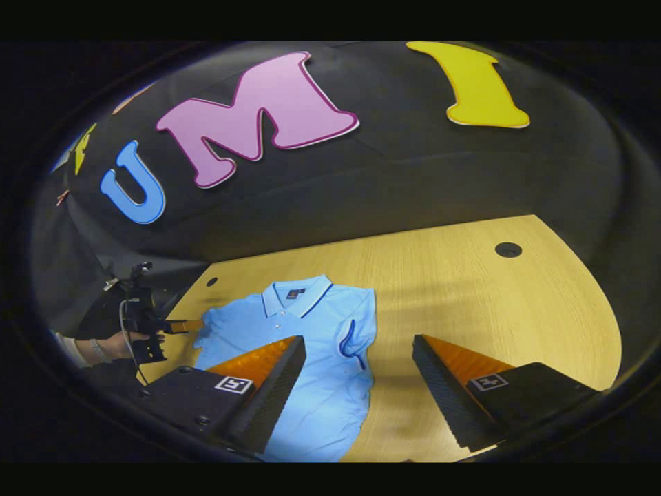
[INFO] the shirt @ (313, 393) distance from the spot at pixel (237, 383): 283 mm
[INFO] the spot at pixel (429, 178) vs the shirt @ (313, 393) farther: the spot at pixel (429, 178)
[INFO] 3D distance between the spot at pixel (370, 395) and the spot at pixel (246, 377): 249 mm
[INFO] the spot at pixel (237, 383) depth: 69 mm
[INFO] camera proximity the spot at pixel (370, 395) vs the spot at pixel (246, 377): the spot at pixel (246, 377)
